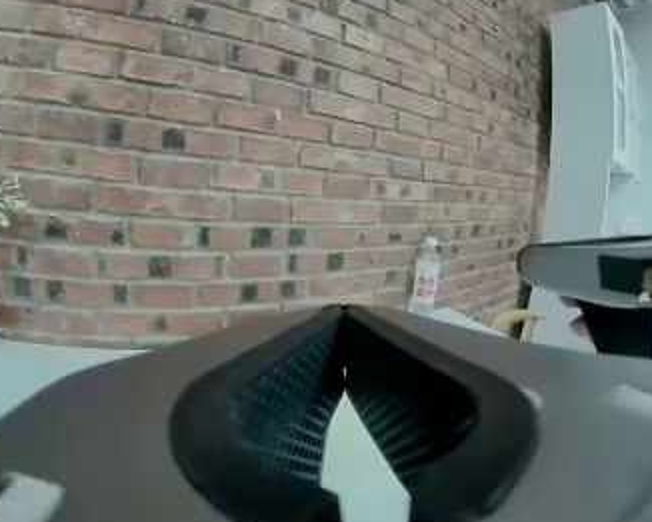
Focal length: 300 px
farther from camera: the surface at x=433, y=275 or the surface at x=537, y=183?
The surface at x=537, y=183 is the farther one.
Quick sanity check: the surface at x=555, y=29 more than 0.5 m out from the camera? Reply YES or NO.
YES
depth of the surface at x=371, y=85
Somewhere near 0.608 m.
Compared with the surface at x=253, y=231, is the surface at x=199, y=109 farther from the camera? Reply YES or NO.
NO
